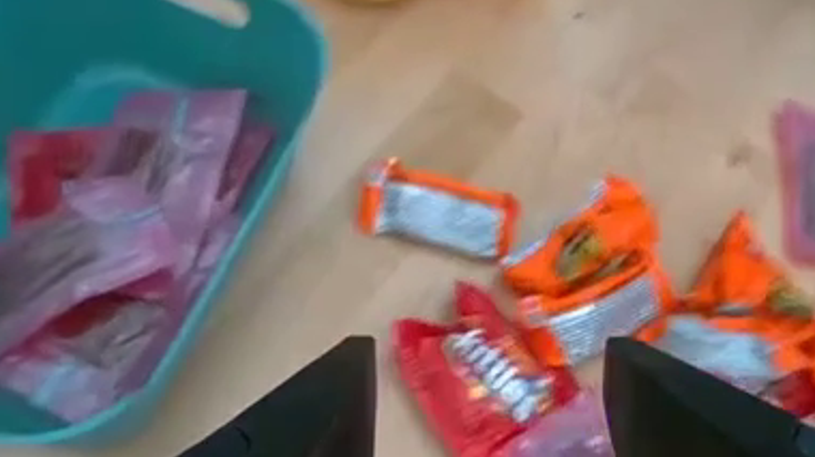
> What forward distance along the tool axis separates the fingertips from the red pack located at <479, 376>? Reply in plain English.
6.8 inches along the approach axis.
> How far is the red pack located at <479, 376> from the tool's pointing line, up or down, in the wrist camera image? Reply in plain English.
Nudge it 4.0 inches down.
